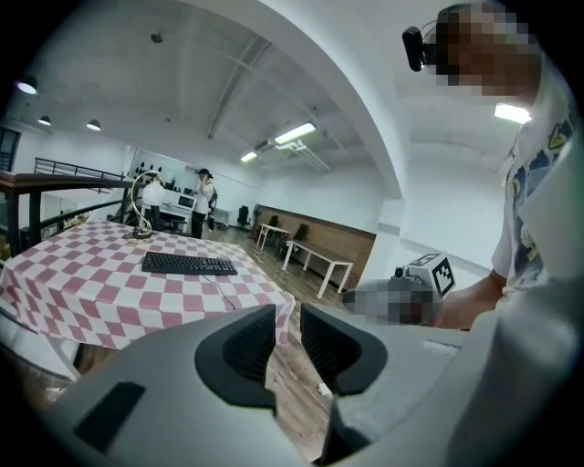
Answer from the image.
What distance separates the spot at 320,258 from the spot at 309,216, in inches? 50.0 inches
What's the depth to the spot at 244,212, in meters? 6.372 meters
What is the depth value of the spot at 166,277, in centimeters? 42.6 centimeters
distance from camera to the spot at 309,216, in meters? 3.976 meters
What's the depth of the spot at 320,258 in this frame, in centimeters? 344.7 centimeters
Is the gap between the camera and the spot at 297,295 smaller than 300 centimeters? yes
